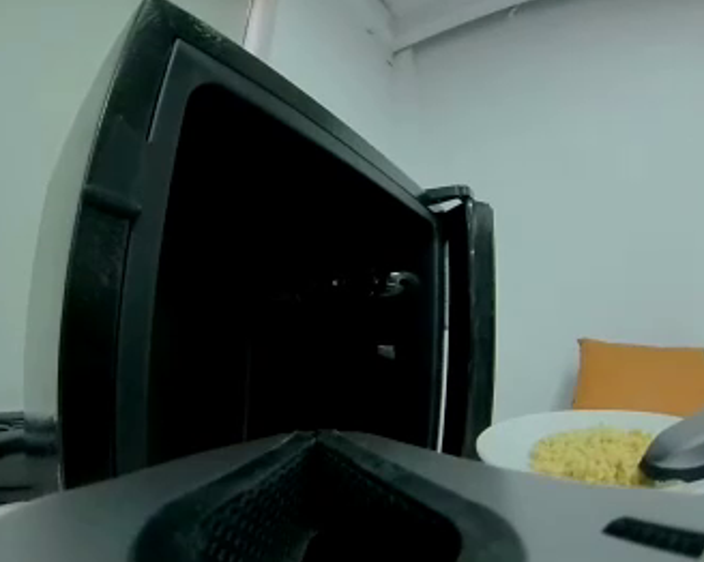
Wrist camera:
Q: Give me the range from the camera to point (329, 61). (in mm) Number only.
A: 1449
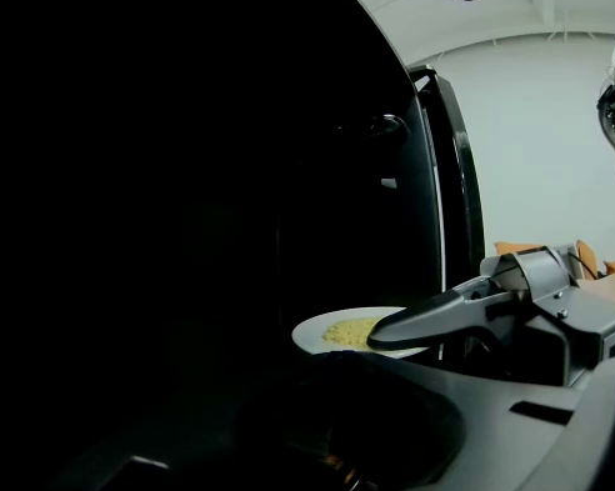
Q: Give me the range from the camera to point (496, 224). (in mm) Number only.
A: 899
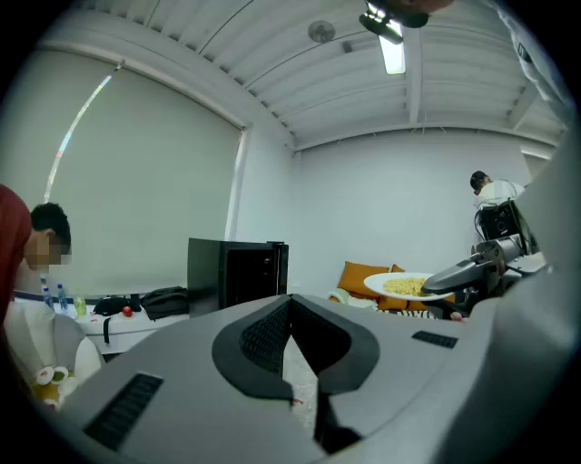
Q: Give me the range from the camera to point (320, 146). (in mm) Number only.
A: 2156
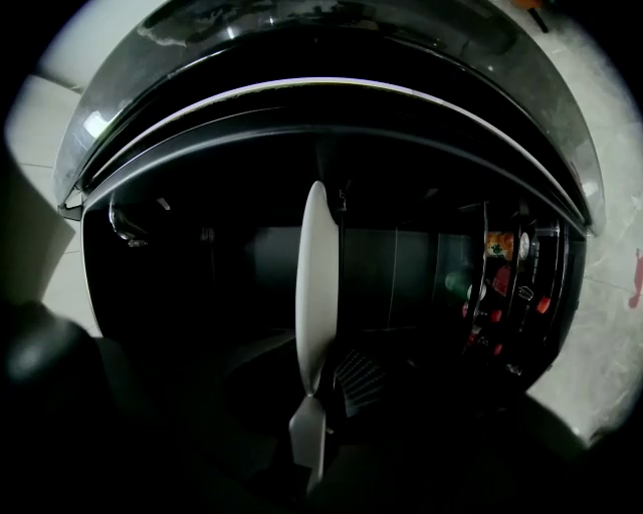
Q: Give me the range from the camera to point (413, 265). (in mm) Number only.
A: 364
